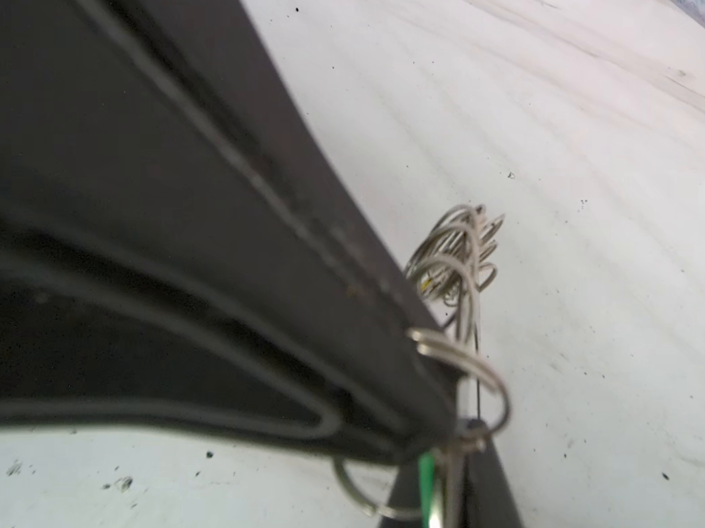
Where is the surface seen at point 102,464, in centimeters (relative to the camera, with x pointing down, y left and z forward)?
(6.9, 9.2, 21.0)

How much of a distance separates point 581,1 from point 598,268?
0.809ft

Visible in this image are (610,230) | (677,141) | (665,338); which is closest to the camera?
(665,338)

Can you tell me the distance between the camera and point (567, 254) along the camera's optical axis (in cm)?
24.8

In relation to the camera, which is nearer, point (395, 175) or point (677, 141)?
point (395, 175)

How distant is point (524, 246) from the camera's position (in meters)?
0.250

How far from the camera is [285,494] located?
206 mm

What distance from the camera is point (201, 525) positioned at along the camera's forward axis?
203 mm

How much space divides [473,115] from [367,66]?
78mm

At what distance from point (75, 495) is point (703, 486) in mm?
269

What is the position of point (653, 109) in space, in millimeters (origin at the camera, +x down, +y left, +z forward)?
(-109, -230, 296)

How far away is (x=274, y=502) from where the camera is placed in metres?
0.205

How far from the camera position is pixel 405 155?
10.63 inches

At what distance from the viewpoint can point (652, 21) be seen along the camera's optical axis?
0.337 meters

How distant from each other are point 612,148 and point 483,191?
4.23 inches

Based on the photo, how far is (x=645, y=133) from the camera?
0.938 ft

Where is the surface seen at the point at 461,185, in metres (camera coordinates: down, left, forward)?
(-0.045, -0.066, 0.264)

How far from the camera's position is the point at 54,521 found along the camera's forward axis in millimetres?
204

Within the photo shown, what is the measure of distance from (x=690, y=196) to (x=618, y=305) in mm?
107

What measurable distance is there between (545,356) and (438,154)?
127 millimetres

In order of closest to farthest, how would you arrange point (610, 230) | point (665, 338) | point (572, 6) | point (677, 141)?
1. point (665, 338)
2. point (610, 230)
3. point (677, 141)
4. point (572, 6)

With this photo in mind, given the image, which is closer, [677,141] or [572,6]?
[677,141]

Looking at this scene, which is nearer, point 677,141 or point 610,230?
point 610,230
